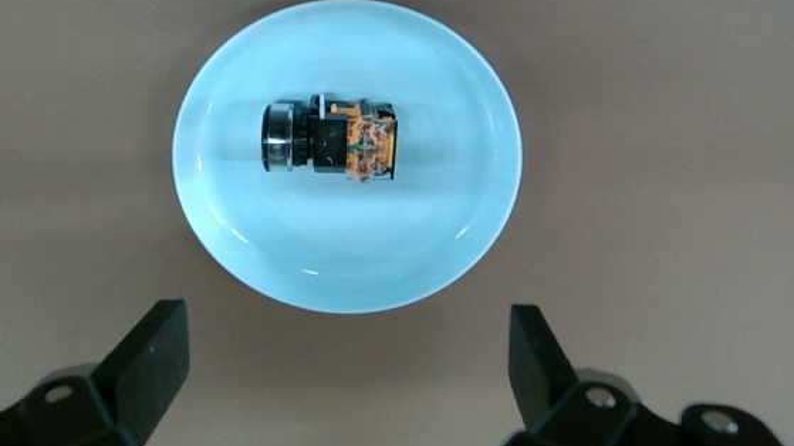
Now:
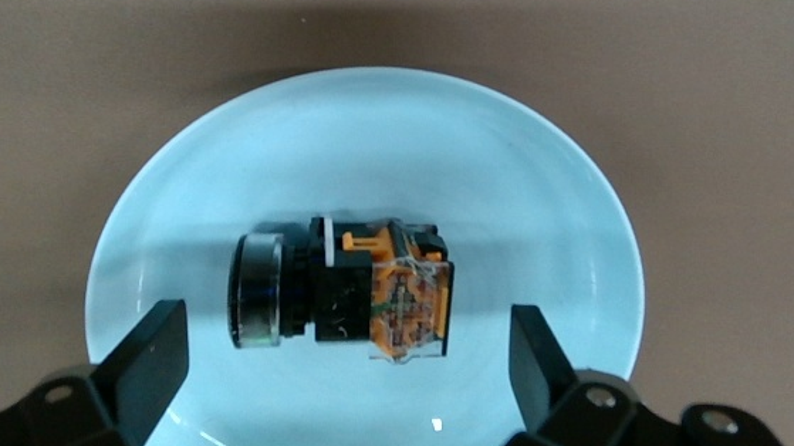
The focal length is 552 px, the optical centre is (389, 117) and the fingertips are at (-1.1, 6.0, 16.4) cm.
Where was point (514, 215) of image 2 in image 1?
[442, 98]
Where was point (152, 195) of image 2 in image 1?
[214, 78]
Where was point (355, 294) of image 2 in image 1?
[337, 137]
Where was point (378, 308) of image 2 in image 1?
[351, 147]
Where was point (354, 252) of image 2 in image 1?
[337, 113]
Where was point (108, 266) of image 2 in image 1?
[187, 122]
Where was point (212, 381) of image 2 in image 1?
[245, 199]
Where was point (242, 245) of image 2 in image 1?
[268, 110]
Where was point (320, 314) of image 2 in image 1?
[316, 150]
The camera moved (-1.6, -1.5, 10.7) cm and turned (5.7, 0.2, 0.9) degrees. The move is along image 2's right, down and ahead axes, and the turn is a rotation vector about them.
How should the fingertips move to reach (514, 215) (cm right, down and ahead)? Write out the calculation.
Same point in image 1: (442, 98)
Lens distortion: small
Without the rotation = (442, 98) rotated by (-5.7, -0.2, -0.9) degrees = (440, 152)
Disparity in x = 440 - 514 = -74 px
Pixels from centre = 440 - 389 = 51 px
Depth = (focal length * move right - pixels from centre * move ahead) / disparity = (552 * (-1.6) - 51 * 10.7) / (-74) = (-883.2 - 545.7) / (-74) = -1428.9 / (-74) = 19.3 cm
Right of the camera = (x - centre x) * depth / focal length = (514 - 389) * 19.3 / 552 = 4.4 cm
Down from the camera = (y - centre y) * depth / focal length = (215 - 117) * 19.3 / 552 = 3.4 cm
From the fingertips = (right, down, depth) - fingertips = (4.4, 3.4, 19.3) - (-1.1, 6.0, 16.4) = (5.5, -2.6, 2.9) cm
Would the fingertips close on that exact spot? no
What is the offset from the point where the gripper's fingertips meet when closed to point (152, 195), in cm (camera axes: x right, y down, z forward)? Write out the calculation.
Same point in image 1: (214, 78)
Lens distortion: small
Without the rotation = (214, 78) rotated by (-5.7, -0.2, -0.9) degrees = (212, 136)
Disparity in x = 212 - 152 = 60 px
Pixels from centre = 212 - 389 = -177 px
Depth = (focal length * move right - pixels from centre * move ahead) / disparity = (552 * (-1.6) - (-177) * 10.7) / 60 = (-883.2 - (-1893.9)) / 60 = 1010.7 / 60 = 16.8 cm
Right of the camera = (x - centre x) * depth / focal length = (152 - 389) * 16.8 / 552 = -7.2 cm
Down from the camera = (y - centre y) * depth / focal length = (195 - 117) * 16.8 / 552 = 2.4 cm
From the fingertips = (right, down, depth) - fingertips = (-7.2, 2.4, 16.8) - (-1.1, 6.0, 16.4) = (-6.1, -3.6, 0.4) cm
Would the fingertips close on that exact spot? no
